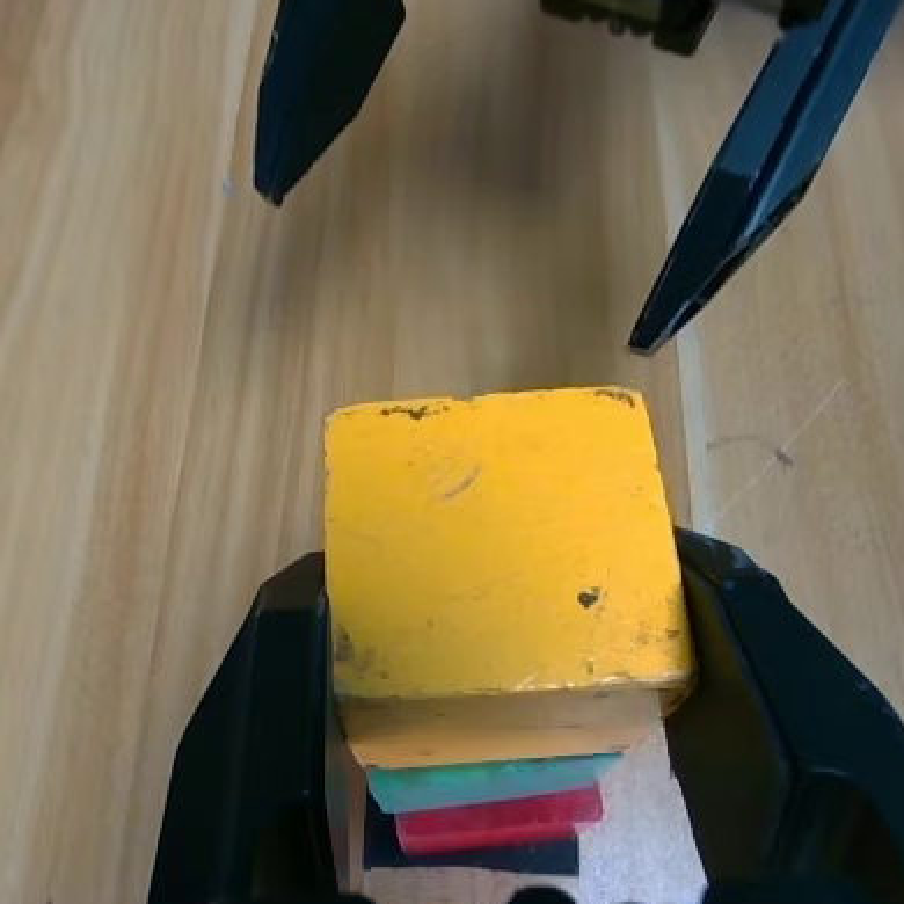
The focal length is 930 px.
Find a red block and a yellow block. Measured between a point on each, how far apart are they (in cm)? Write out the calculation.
Red block: pixel (552, 814), depth ~ 18.3 cm
Yellow block: pixel (501, 559), depth ~ 10.9 cm
Offset across the image ~ 5.7 cm
Depth offset = 18.3 - 10.9 = 7.4 cm
Distance = sqrt(offset across the image**2 + depth offset**2) = sqrt(5.7**2 + 7.4**2) = 9.3 cm
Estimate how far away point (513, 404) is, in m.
0.118
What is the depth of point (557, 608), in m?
0.106
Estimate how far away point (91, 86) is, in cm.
31.3
